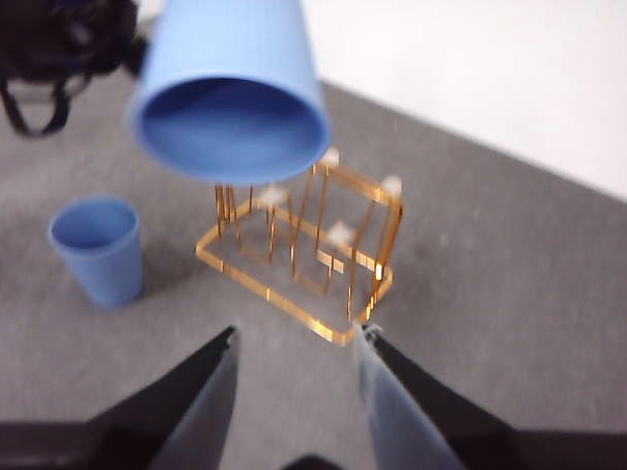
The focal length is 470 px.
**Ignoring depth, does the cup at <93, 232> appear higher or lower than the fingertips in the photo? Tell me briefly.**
The cup at <93, 232> is higher in the photo.

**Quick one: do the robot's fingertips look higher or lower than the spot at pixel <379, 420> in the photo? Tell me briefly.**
The robot's fingertips are higher in the photo.

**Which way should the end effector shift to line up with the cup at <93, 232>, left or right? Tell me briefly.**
The cup at <93, 232> lies to the gripper's left.

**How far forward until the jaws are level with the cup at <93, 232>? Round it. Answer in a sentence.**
Moving straight along its axis, the tool tip reaches the level of the cup at <93, 232> after 37 cm.

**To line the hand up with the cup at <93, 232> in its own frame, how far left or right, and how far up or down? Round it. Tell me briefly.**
Shift 23 cm to the left and 10 cm down.

